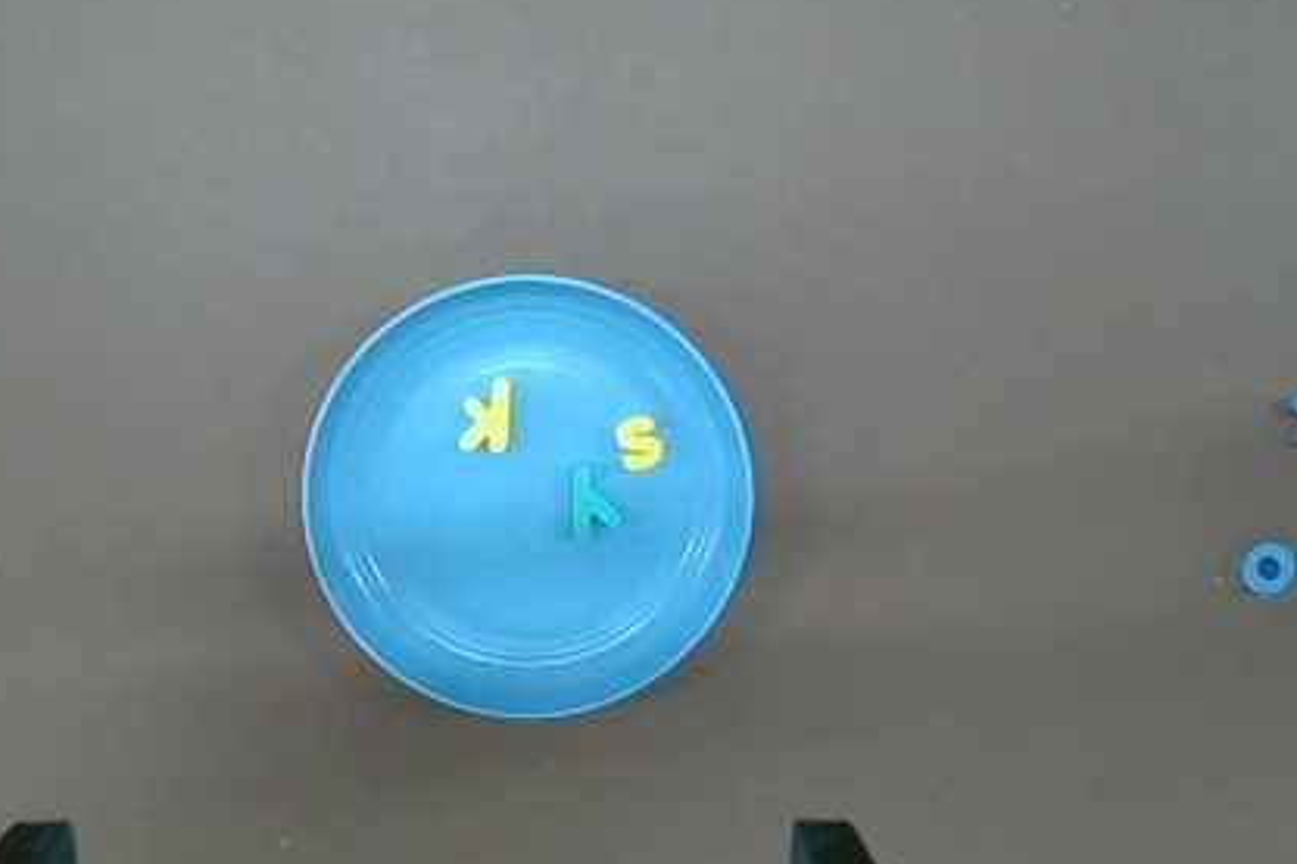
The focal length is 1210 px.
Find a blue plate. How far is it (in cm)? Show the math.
Location: (528, 472)
Opposite edges: (303, 495), (752, 495)
Size in pixels = 752 - 303 = 449 px
Actual size ≈ 19.6 cm
Depth = focal length * actual size / size in pixels = 1210 * 19.6 / 449 = 52.8 cm
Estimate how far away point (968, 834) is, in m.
0.572
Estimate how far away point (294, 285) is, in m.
0.543
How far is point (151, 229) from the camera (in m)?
0.539
